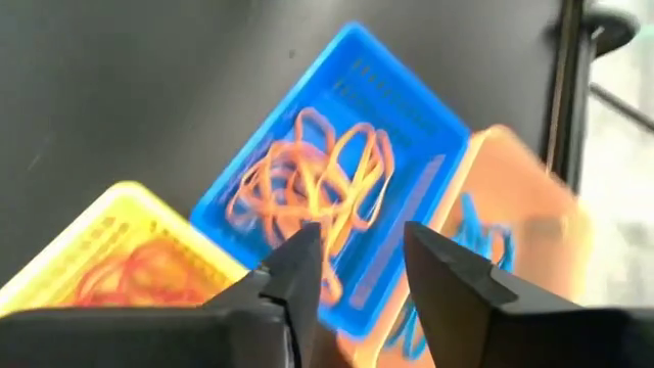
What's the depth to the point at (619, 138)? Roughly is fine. 1.80 metres
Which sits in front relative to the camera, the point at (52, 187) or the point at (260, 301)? the point at (260, 301)
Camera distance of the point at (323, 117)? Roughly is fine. 0.25 metres
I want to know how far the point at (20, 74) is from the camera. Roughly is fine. 0.19 metres
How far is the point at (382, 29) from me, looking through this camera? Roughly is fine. 0.29 metres
